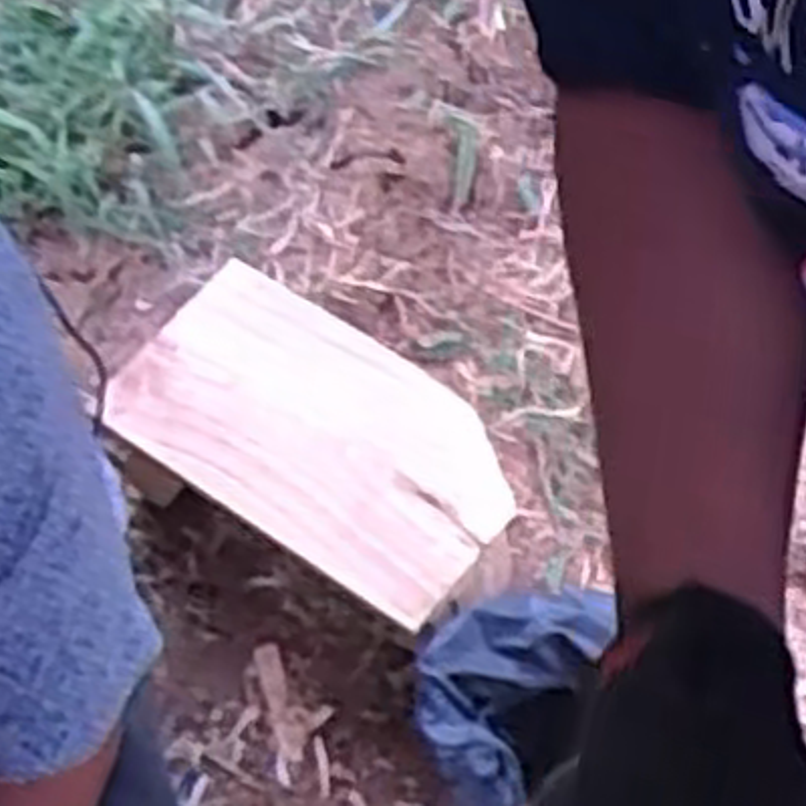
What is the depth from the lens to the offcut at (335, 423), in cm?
128.6
